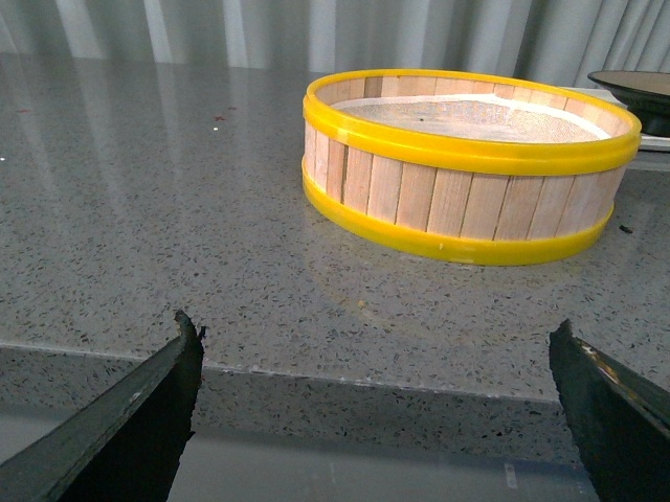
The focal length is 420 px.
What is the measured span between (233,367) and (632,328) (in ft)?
0.595

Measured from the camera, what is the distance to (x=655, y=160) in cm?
40.5

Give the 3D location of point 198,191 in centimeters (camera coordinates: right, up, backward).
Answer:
(-9.7, 4.7, -29.8)

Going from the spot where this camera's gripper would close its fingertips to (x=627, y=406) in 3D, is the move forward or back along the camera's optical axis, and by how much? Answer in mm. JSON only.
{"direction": "back", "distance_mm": 25}

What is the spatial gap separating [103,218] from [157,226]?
0.038 metres

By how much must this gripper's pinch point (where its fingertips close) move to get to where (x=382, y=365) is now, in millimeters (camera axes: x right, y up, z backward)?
(10, -22, -67)

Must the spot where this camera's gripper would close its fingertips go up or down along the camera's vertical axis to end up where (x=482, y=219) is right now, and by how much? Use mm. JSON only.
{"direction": "up", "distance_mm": 41}

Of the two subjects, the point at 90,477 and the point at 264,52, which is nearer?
the point at 90,477

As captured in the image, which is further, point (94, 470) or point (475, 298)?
point (475, 298)

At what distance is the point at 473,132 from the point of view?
36.0 centimetres

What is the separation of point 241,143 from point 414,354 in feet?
0.951

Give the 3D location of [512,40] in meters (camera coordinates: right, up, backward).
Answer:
(0.299, 0.365, -0.696)

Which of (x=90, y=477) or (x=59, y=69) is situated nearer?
(x=90, y=477)

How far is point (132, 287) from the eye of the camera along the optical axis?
20.3cm

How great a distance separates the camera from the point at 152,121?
0.440 meters

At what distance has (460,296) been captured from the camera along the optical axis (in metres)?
0.208

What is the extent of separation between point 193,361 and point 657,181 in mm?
420

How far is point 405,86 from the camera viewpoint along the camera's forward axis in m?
0.382

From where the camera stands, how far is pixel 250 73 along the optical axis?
2.337ft

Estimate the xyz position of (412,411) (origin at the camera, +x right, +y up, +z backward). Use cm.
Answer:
(3.1, -6.1, -16.4)

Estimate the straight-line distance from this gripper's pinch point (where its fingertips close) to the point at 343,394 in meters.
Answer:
0.070

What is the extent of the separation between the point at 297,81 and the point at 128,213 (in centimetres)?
49.3

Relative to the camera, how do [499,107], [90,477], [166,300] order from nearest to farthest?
1. [90,477]
2. [166,300]
3. [499,107]

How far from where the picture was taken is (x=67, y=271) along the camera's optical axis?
21.1 cm

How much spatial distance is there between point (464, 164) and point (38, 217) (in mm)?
254

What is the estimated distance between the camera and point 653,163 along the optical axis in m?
0.399

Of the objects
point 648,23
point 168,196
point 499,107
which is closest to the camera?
point 168,196
